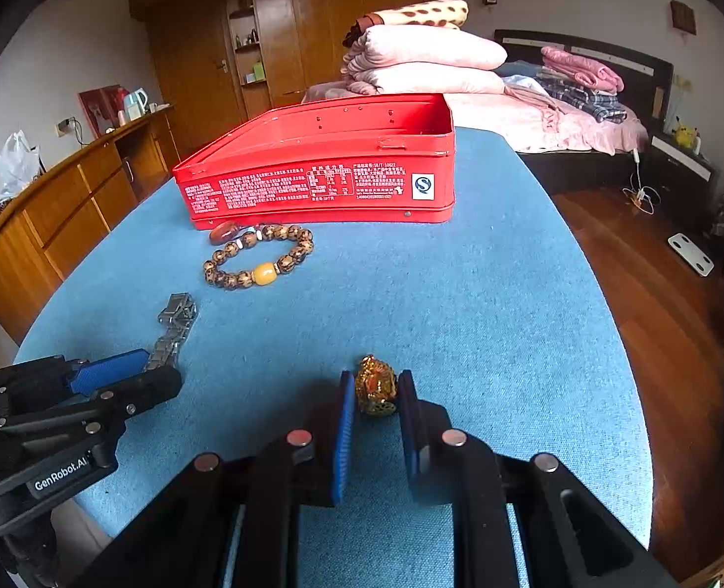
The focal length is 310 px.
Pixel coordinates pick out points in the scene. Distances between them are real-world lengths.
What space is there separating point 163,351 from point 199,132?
13.528ft

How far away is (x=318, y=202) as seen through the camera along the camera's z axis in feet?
0.74

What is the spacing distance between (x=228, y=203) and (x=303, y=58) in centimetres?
341.3

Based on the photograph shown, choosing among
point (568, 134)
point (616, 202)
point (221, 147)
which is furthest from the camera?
point (616, 202)

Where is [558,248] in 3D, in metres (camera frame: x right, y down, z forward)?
(0.142, -0.035, 0.185)

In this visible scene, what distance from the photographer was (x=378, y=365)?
0.13 meters

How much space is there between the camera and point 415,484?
64 mm

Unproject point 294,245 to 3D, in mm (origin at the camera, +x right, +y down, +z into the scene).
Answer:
(-49, -35, 216)

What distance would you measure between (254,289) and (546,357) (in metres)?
0.17

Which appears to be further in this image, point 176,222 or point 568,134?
point 568,134

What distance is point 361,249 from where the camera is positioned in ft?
0.67

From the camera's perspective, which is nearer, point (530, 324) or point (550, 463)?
point (550, 463)

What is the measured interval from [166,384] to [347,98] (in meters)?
0.39

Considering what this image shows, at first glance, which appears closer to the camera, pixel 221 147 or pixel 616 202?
pixel 221 147

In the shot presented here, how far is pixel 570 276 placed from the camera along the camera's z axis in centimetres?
16.3

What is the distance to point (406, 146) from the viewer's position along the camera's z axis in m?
0.18

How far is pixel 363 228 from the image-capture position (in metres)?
0.22

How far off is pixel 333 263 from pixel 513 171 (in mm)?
237

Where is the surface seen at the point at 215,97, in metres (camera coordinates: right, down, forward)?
(-1.844, -2.446, 2.874)

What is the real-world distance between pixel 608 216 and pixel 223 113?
13.160 feet

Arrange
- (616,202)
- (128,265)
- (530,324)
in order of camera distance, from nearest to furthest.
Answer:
(530,324) → (128,265) → (616,202)

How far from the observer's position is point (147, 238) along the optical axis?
28.6 centimetres

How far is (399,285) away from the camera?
174 mm
